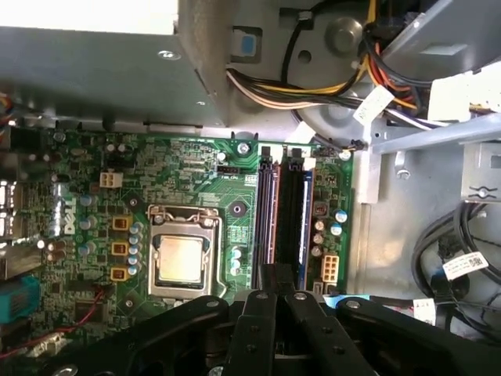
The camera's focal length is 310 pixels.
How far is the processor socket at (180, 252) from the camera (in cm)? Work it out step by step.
Actual size ≈ 5.0 cm
Edges: (149, 252), (219, 252)
Size in pixels = 219 - 149 = 70 px
Depth = focal length × actual size / size in pixels = 310 × 5.0 / 70 = 22.1 cm
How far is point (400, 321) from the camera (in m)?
0.098
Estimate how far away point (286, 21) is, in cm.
22.4
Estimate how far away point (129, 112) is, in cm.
19.1
